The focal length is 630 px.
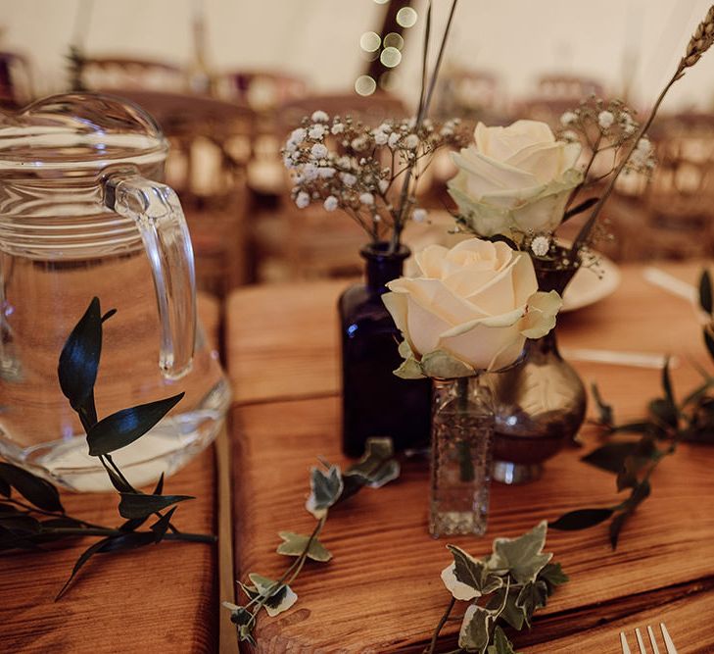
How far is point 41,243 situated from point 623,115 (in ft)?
1.35

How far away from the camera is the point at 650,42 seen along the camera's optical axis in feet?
15.2

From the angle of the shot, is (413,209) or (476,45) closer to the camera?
(413,209)

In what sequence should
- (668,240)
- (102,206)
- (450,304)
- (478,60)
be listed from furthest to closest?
(478,60) → (668,240) → (102,206) → (450,304)

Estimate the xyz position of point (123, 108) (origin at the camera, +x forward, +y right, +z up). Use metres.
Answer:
(0.47, -0.18, 0.17)

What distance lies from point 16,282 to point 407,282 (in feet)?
0.96

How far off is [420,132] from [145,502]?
31cm

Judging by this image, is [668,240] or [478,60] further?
[478,60]

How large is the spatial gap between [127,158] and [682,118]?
2406 millimetres

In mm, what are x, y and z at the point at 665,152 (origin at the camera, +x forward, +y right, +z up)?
(2373, 1171, 662)

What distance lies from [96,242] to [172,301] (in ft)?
0.31

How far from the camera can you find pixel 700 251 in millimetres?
2340

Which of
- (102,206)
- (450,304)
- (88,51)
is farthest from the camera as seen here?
(88,51)

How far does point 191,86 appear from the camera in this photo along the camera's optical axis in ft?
9.36

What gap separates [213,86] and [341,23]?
2.46 metres

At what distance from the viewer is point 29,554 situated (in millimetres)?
446

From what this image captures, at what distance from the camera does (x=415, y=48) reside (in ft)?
15.9

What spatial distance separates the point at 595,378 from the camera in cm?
72

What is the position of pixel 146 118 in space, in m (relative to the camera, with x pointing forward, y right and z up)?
(0.48, -0.16, 0.16)

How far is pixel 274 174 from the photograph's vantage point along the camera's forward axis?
4.28m

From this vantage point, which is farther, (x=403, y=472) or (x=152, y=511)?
(x=403, y=472)

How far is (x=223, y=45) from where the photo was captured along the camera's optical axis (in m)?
4.71

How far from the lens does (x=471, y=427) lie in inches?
17.5
